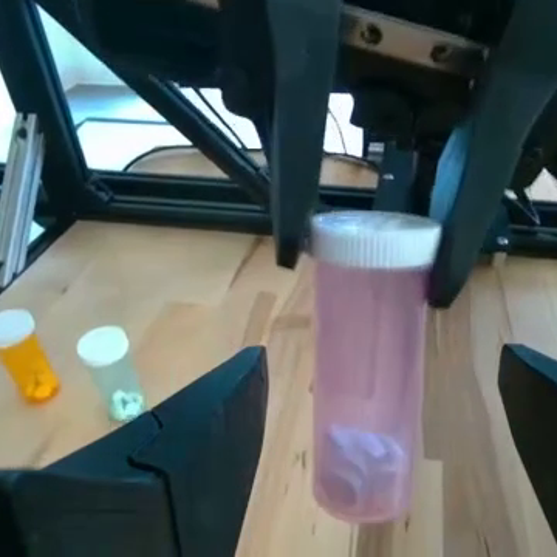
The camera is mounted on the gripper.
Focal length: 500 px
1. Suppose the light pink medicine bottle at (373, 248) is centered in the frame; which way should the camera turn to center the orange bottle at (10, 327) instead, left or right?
left
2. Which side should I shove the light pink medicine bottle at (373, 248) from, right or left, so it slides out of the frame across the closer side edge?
left
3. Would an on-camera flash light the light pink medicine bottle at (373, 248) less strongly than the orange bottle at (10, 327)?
no
